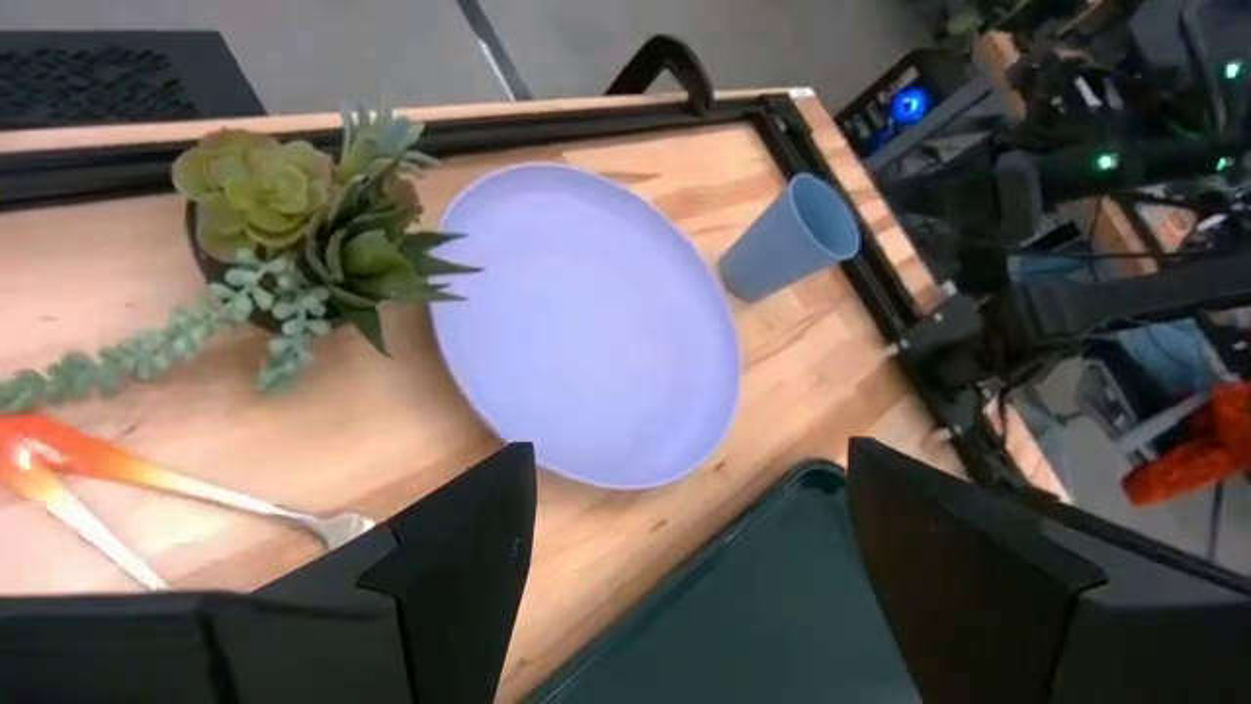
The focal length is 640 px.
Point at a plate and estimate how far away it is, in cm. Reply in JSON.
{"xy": [589, 341], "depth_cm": 47.3}
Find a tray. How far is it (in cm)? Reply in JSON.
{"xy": [757, 626], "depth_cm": 45.3}
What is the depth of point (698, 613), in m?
0.43
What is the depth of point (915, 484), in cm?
8.5
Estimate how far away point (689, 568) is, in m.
0.42
